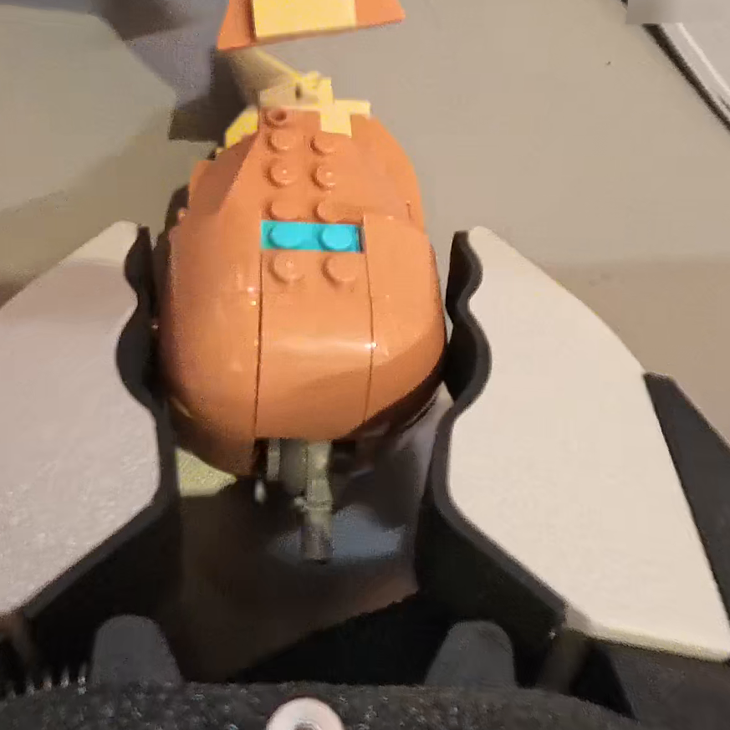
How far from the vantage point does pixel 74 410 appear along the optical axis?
0.267ft

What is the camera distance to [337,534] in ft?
0.49

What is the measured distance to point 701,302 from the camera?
0.19m

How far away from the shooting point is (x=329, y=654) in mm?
147

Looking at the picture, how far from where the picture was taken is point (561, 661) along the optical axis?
2.79 inches

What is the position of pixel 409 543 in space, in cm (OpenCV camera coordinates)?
(0.8, 3.7, 15.5)

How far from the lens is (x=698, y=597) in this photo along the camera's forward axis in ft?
0.24

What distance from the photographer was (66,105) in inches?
5.67

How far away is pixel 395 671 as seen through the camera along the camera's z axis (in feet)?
0.49

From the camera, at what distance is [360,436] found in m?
0.11
